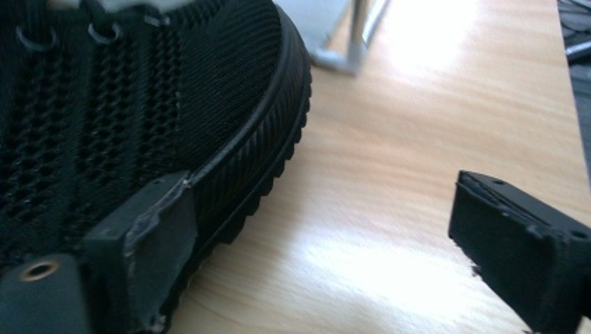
If I'm looking through this camera, how far away is point [558, 251] in centimetres? Just the number.
Answer: 6
When you look at this picture and think about how far things are from the camera, which would you say is nearer, point [570, 205] or point [509, 263]?
Answer: point [509, 263]
Which is farther from the spot the photo was taken from, point [494, 283] or point [445, 36]?
Answer: point [445, 36]
How long would a straight line from point [423, 66] to point [509, 263] be in centimetres? Just the number.
Answer: 20
Give me the depth of point [423, 66]. I need it in centimetres. Just the number.
Answer: 24
Depth to point [365, 114], please. I need it in centimetres. Just the number.
Answer: 21
